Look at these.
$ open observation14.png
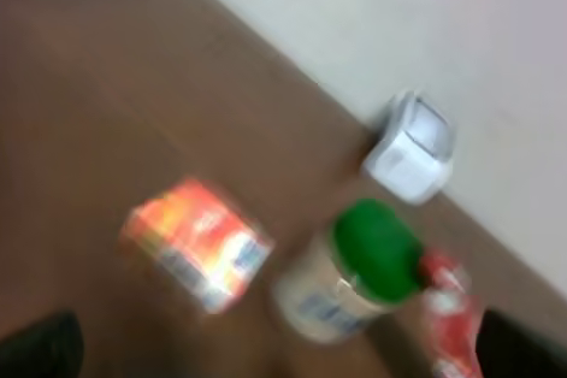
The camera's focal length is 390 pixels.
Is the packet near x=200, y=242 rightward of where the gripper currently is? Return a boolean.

False

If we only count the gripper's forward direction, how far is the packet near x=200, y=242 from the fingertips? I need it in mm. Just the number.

125

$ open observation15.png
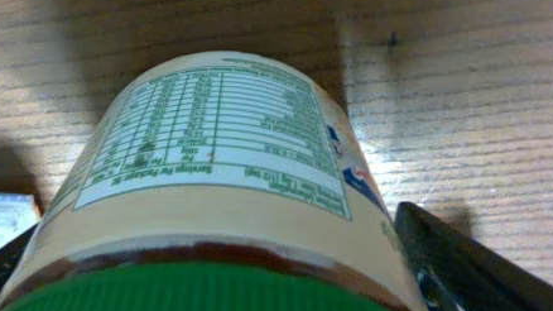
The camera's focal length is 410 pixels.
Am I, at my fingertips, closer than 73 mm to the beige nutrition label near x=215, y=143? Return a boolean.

True

